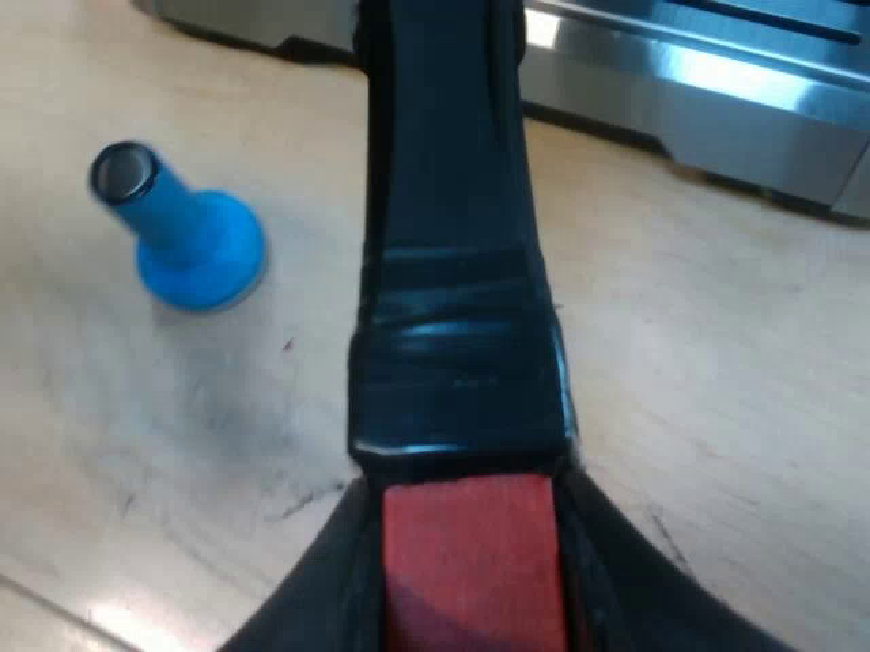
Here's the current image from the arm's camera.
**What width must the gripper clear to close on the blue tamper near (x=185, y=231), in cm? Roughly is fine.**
Somewhere near 7 centimeters.

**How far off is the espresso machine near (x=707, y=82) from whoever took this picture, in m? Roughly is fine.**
Depth: 0.28 meters.

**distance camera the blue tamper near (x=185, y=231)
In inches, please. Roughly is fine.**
It's about 12 inches away.

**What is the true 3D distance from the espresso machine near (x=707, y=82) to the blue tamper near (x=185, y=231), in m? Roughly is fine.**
Looks like 0.19 meters.

